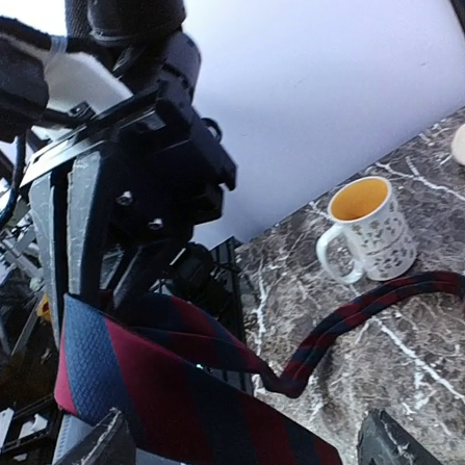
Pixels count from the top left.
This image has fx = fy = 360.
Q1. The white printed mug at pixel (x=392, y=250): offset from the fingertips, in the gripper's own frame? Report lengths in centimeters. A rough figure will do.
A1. Right 18 centimeters / down 10 centimeters / forward 32 centimeters

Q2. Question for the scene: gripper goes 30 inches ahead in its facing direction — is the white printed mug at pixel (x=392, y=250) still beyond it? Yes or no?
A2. No

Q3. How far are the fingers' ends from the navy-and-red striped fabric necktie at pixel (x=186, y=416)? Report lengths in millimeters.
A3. Approx. 32 millimeters

